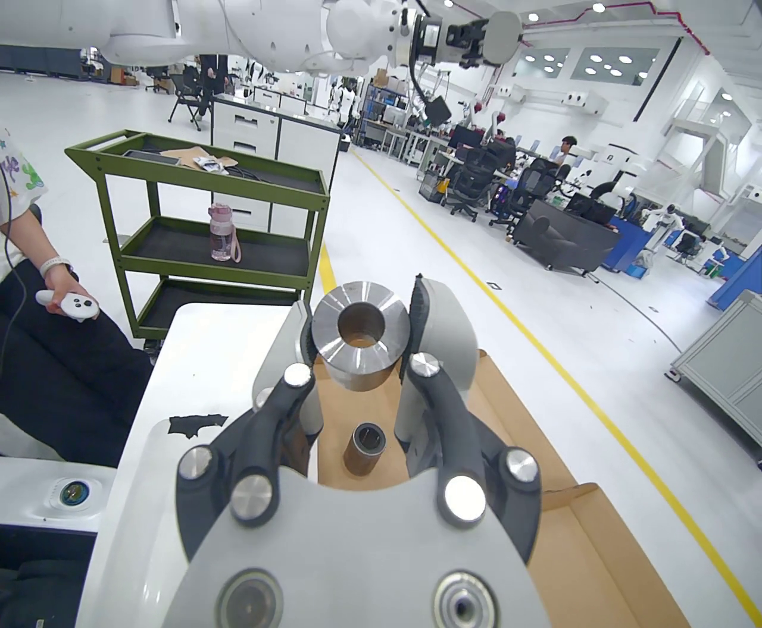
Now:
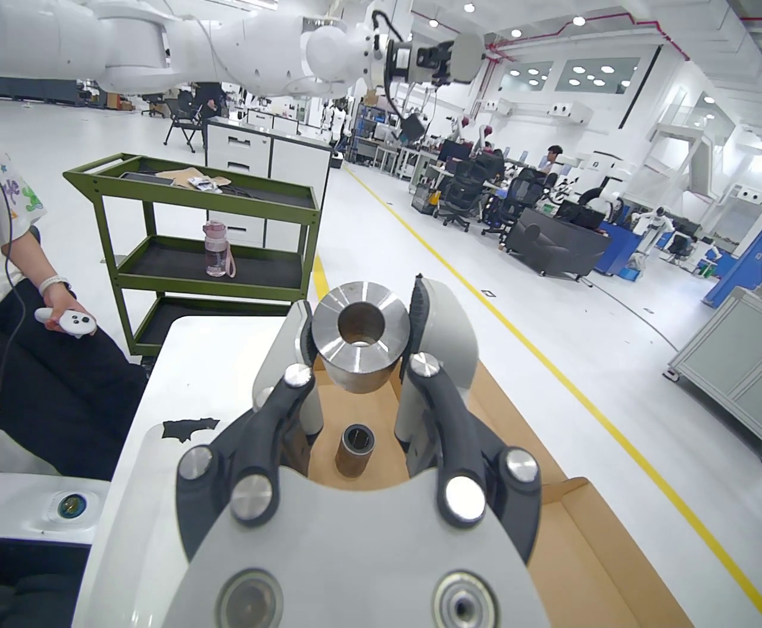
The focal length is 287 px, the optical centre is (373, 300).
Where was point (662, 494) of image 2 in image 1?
[659, 494]
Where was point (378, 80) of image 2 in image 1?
[402, 59]
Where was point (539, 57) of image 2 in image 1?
[556, 44]
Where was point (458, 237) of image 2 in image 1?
[465, 227]
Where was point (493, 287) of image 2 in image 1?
[498, 279]
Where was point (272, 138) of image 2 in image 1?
[280, 118]
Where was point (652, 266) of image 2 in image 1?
[659, 264]
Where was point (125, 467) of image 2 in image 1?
[131, 461]
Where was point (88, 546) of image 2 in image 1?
[93, 534]
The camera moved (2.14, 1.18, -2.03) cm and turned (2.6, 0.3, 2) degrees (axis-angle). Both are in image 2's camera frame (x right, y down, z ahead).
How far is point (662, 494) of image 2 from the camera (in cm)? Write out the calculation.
In image 1: (659, 494)
Lens distortion: too large to triangulate
Depth ≈ 115.4 cm
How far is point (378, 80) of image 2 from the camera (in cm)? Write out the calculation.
In image 1: (402, 59)
Lens distortion: too large to triangulate
Depth ≈ 43.3 cm
